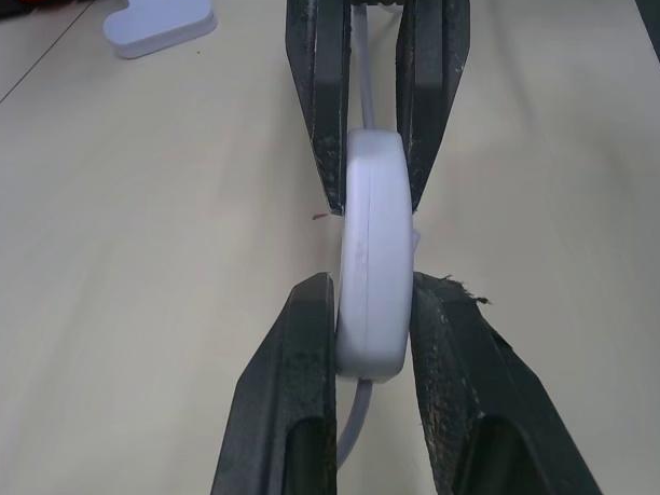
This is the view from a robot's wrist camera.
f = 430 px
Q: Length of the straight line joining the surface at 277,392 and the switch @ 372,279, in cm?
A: About 2.8 centimeters
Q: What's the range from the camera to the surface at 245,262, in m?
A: About 0.183 meters
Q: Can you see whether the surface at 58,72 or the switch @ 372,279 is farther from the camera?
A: The surface at 58,72
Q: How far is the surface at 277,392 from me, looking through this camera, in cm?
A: About 6.2 centimeters
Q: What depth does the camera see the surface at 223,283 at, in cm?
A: About 17.9 centimeters
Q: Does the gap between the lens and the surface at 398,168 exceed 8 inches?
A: No
